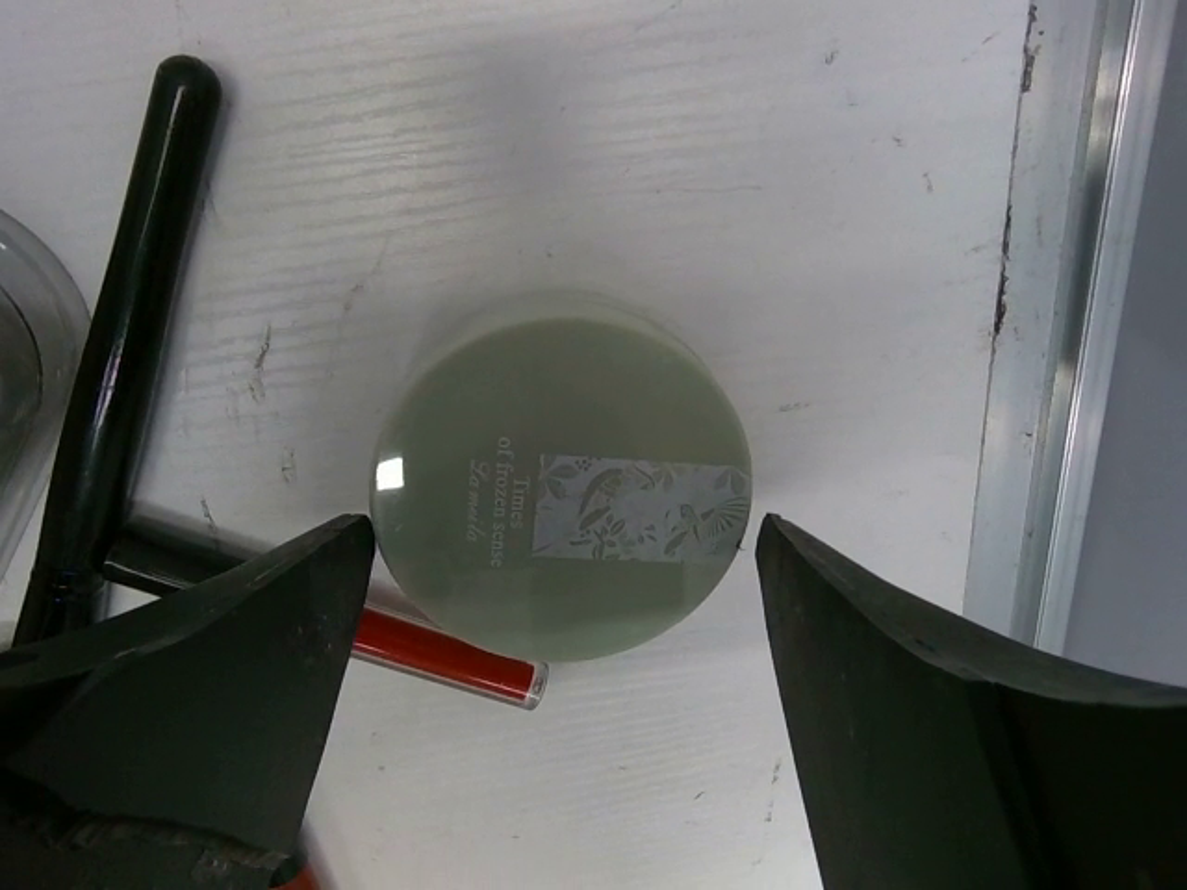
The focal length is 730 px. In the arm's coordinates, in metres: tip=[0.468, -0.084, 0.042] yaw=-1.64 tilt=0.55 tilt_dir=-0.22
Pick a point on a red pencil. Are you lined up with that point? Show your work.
Red pencil: pixel (447, 659)
Going straight down, the gripper lands at: (563, 536)
Gap right in the picture: about -0.027 m
Gap up in the picture: about -0.040 m
Picture right, in the arm's axes = (cos(yaw), sin(yaw)) = (cos(-1.64), sin(-1.64)) = (-0.069, -0.998)
Picture up, in the arm's axes = (-sin(yaw), cos(yaw)) = (0.998, -0.069)
Move = gap right * picture right + gap up * picture up = -0.027 * (-0.069, -0.998) + (-0.040) * (0.998, -0.069) = (-0.038, 0.030) m
Goal = tip + move = (0.468, -0.084) + (-0.038, 0.030) = (0.430, -0.054) m
Length of the move = sqrt((-0.038)^2 + 0.030^2) = 0.048 m
Lined up (within 0.02 m)? 0.048 >= 0.02, so no
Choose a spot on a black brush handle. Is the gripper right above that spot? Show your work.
Black brush handle: pixel (121, 316)
Going straight down, the gripper lands at: (563, 536)
Gap right in the picture: about -0.084 m
Gap up in the picture: about 0.043 m
Picture right, in the arm's axes = (cos(yaw), sin(yaw)) = (cos(-1.64), sin(-1.64)) = (-0.069, -0.998)
Picture up, in the arm's axes = (-sin(yaw), cos(yaw)) = (0.998, -0.069)
Move = gap right * picture right + gap up * picture up = -0.084 * (-0.069, -0.998) + 0.043 * (0.998, -0.069) = (0.049, 0.081) m
Goal = tip + move = (0.468, -0.084) + (0.049, 0.081) = (0.517, -0.003) m
Length of the move = sqrt(0.049^2 + 0.081^2) = 0.095 m
Lined up (within 0.02 m)? 0.095 >= 0.02, so no
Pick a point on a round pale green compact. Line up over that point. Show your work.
Round pale green compact: pixel (561, 473)
Going straight down, the gripper lands at: (563, 536)
Gap right in the picture: about 0.000 m
Gap up in the picture: about 0.017 m
Picture right, in the arm's axes = (cos(yaw), sin(yaw)) = (cos(-1.64), sin(-1.64)) = (-0.069, -0.998)
Picture up, in the arm's axes = (-sin(yaw), cos(yaw)) = (0.998, -0.069)
Move = gap right * picture right + gap up * picture up = 0.000 * (-0.069, -0.998) + 0.017 * (0.998, -0.069) = (0.017, -0.001) m
Goal = tip + move = (0.468, -0.084) + (0.017, -0.001) = (0.485, -0.085) m
Length of the move = sqrt(0.017^2 + (-0.001)^2) = 0.017 m
Lined up already (within 0.02 m)? 0.017 < 0.02, so yes
